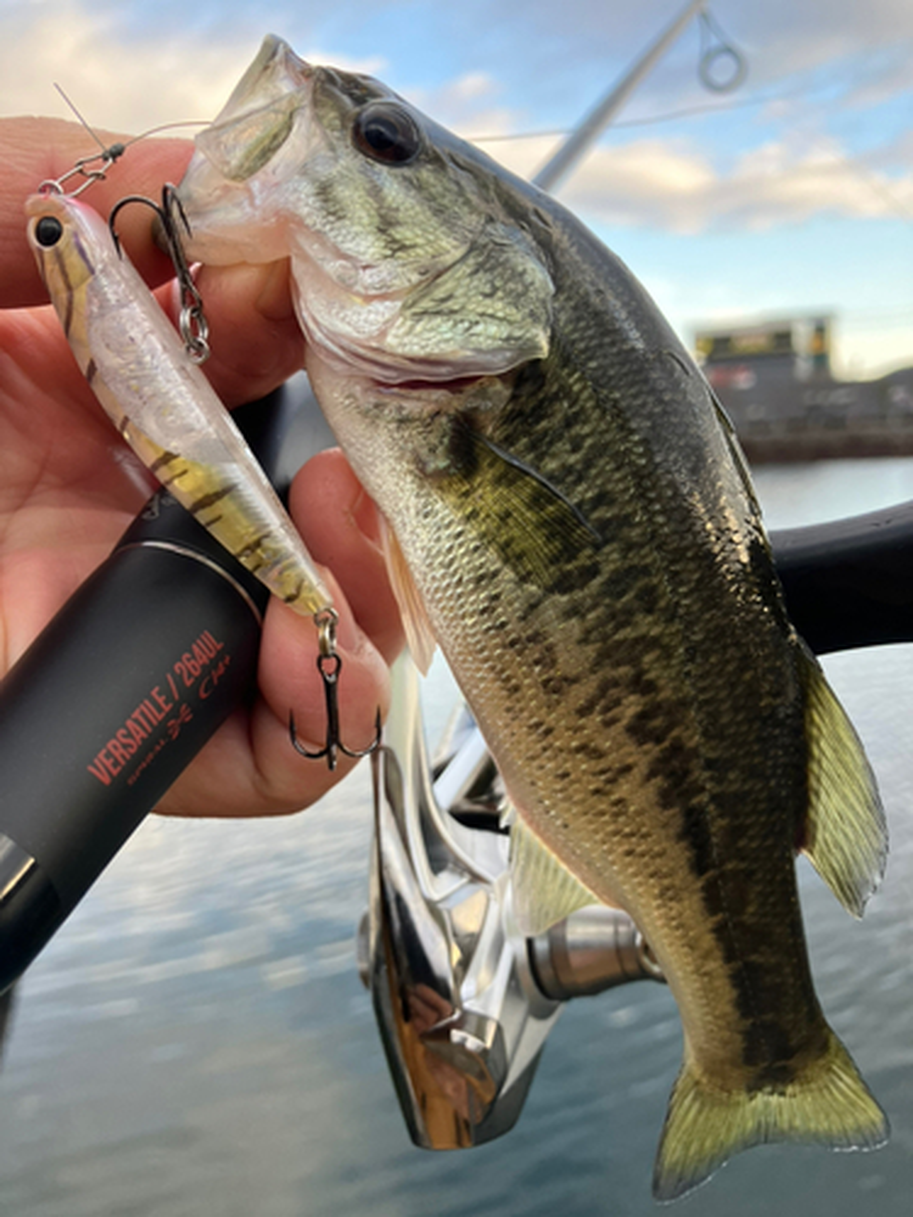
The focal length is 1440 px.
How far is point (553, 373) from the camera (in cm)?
17.5
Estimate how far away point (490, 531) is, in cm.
17.5
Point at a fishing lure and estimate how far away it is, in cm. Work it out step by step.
Position in the image: (176, 405)
Opposite edges: (45, 186), (371, 750)
Size in the image = √((371 − 45)² + (750 − 186)²) = 651 px
Physical size ≈ 7.3 cm
Depth = focal length × physical size / size in the image = 1440 × 7.3 / 651 = 16.1 cm
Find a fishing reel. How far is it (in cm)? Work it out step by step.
Position in the image: (466, 935)
Opposite edges: (407, 658), (500, 1135)
Size in the image = √((500 − 407)² + (1135 − 658)²) = 486 px
Physical size ≈ 8.5 cm
Depth = focal length × physical size / size in the image = 1440 × 8.5 / 486 = 25.2 cm
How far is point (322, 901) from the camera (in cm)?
31.5
